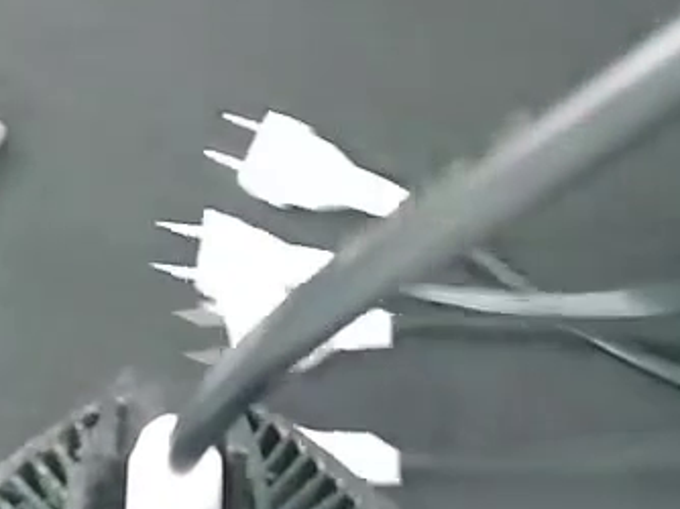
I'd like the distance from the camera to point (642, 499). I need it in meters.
The depth is 0.231 meters.
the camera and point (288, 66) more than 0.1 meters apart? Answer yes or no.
yes
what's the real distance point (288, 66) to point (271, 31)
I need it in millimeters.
Roughly 12 millimeters in a straight line.
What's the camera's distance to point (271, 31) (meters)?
Close to 0.274 meters.
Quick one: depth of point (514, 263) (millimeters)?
It's 250 millimeters away.
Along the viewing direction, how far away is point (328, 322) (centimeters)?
Close to 8.7 centimeters.
